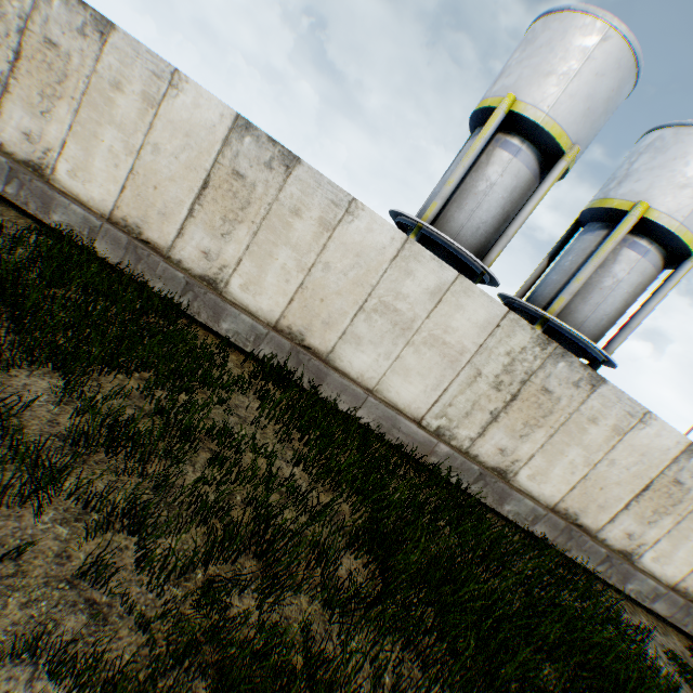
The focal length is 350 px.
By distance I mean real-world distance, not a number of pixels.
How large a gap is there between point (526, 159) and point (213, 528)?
13620mm

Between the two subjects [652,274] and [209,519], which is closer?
[209,519]

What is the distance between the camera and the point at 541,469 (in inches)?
297

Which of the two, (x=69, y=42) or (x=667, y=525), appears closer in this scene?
(x=69, y=42)

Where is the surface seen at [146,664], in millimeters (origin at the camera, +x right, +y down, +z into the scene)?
(-1343, 2137, 2330)

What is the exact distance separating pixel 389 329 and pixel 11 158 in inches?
304

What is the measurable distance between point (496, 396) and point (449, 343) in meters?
1.53

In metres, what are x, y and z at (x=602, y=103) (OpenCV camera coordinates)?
(8.10, -7.69, 10.96)

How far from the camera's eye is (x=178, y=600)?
2695mm

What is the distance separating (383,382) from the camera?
719cm

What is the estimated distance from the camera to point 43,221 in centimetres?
698

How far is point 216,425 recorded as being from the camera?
451cm

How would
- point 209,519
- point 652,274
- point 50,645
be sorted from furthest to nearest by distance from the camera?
point 652,274
point 209,519
point 50,645

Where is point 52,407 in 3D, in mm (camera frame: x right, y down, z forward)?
(-3008, 626, 3545)

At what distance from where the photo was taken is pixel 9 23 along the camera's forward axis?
231 inches

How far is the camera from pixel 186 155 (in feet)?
20.5

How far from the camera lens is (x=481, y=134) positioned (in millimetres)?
11336

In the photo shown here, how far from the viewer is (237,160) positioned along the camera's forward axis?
6250 millimetres

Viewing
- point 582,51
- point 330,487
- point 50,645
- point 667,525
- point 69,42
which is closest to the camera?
point 50,645

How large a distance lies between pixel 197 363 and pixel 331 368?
8.65ft

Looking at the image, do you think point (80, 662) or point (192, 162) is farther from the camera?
point (192, 162)

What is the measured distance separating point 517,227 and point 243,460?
11743 mm

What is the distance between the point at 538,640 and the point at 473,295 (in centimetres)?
538
